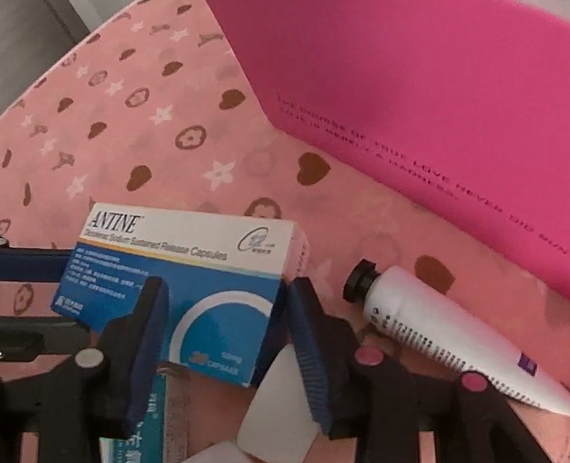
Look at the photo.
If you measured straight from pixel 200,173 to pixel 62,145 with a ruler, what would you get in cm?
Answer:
14.2 cm.
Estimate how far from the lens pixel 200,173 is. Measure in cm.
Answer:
19.7 cm.
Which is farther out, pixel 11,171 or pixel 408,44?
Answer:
Pixel 11,171.
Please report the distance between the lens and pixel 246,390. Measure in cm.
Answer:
13.6 cm.
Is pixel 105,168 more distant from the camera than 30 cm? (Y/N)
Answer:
N.
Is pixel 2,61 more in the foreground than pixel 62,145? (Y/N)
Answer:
N.
